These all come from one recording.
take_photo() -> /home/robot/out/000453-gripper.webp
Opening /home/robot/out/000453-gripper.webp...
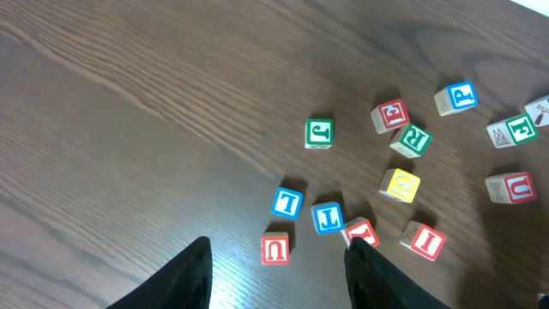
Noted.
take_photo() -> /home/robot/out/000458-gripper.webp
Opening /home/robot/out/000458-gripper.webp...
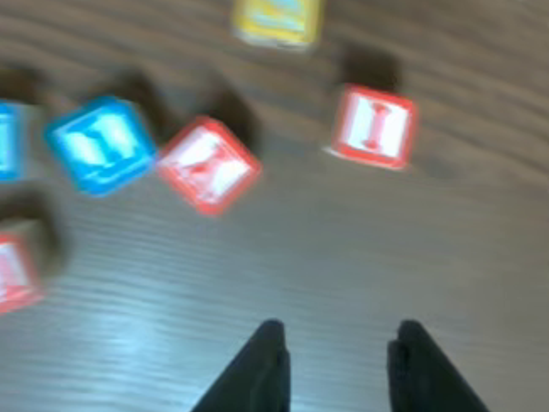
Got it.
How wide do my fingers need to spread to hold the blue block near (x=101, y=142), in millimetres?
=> 36 millimetres
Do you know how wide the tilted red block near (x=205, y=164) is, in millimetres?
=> 36 millimetres
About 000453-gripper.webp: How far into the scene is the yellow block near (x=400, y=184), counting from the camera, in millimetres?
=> 311 millimetres
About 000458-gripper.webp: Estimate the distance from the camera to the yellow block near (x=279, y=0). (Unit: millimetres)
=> 227 millimetres
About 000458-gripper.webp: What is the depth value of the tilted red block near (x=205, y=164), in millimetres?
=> 227 millimetres
